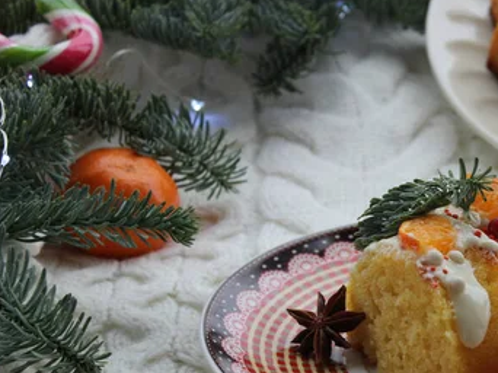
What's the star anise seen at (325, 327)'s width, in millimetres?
31 mm.
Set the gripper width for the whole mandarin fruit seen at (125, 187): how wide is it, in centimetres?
5.1 cm.
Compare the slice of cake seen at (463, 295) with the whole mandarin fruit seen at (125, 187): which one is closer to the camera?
The slice of cake.
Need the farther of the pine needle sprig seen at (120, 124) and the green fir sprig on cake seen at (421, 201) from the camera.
The pine needle sprig.
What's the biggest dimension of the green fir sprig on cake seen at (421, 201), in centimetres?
5.8 cm.
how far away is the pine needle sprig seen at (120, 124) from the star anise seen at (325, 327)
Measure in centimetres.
18.6 cm.
